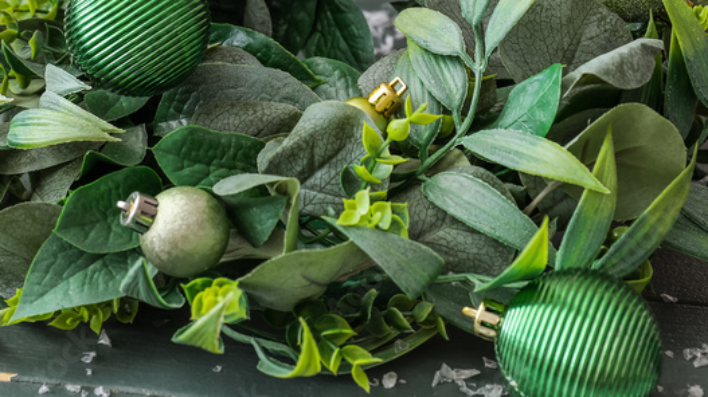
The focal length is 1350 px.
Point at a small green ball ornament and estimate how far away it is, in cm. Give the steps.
Pixel: (575, 349)
Endpoints: (465, 309), (657, 382)
Size in the image = sqrt((657 - 465)^2 + (382 - 309)^2) = 205 px
True size ≈ 7.1 cm
Distance = focal length * true size / size in the image = 1350 * 7.1 / 205 = 46.8 cm
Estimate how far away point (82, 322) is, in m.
0.531
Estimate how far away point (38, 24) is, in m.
0.600
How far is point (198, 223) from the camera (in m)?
0.477
